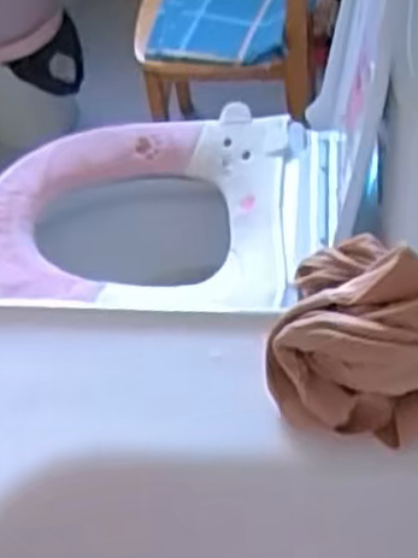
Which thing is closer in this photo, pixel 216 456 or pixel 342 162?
pixel 216 456

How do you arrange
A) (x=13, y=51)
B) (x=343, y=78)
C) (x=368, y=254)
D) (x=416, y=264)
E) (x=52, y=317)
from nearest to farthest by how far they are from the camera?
(x=416, y=264) < (x=368, y=254) < (x=52, y=317) < (x=343, y=78) < (x=13, y=51)

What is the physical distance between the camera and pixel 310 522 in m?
0.46

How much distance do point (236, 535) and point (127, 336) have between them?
132 millimetres

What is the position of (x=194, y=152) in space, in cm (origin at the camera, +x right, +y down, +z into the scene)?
(-1.9, -18.1, 126.9)

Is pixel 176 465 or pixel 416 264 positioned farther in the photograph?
pixel 176 465

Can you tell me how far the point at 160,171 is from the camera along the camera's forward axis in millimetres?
1285

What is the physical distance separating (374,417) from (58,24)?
60.50 inches

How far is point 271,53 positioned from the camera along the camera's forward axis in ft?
4.75

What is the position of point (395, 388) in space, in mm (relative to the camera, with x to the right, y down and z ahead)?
(96, 56, 440)

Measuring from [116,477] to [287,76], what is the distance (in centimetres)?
118.0

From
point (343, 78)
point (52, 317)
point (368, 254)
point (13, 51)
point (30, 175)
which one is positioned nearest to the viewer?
point (368, 254)

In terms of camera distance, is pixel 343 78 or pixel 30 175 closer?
pixel 343 78

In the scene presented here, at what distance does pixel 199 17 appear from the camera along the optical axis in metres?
1.60

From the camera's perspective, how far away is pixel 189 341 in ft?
1.69

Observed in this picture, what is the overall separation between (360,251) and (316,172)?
0.73m

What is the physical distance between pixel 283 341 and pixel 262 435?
5.8 cm

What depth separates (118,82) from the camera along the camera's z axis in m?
1.86

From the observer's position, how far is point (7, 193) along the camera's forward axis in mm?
1258

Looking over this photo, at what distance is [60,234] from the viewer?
4.504 feet

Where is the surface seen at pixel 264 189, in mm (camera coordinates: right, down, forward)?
(79, -124, 1221)

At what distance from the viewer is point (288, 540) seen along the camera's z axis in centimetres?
46.6

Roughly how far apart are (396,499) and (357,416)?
0.157 ft
